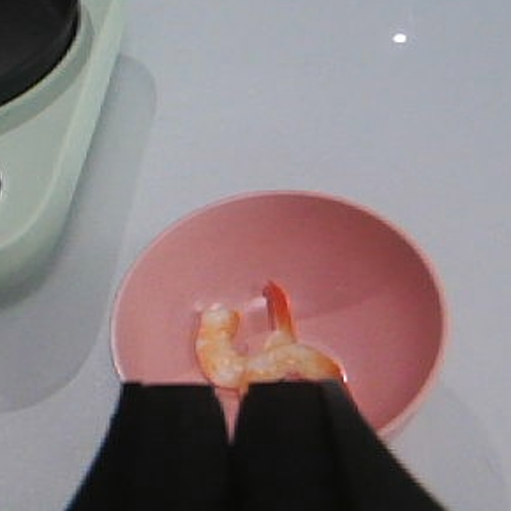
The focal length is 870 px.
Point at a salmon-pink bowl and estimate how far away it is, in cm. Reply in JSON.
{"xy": [358, 281], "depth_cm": 38.9}
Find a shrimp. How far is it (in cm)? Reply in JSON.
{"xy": [284, 356], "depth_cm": 38.1}
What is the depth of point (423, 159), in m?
0.486
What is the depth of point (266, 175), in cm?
49.0
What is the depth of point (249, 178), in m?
0.489
